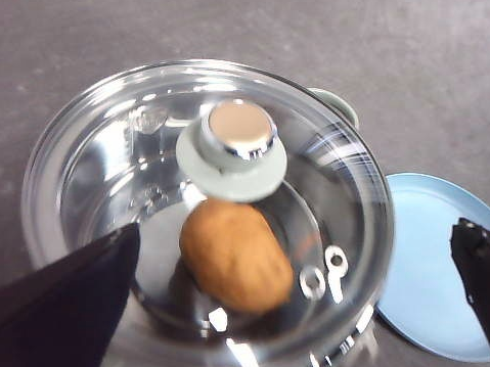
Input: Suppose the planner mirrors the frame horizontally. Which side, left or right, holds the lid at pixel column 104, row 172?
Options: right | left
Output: right
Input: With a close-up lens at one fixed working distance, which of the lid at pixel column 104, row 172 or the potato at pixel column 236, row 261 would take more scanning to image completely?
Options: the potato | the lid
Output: the lid
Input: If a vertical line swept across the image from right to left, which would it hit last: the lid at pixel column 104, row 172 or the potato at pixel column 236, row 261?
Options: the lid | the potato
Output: the lid
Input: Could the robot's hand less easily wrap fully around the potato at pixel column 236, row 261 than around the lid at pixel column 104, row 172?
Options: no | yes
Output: no
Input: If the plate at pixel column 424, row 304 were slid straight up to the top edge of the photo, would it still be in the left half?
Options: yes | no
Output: no
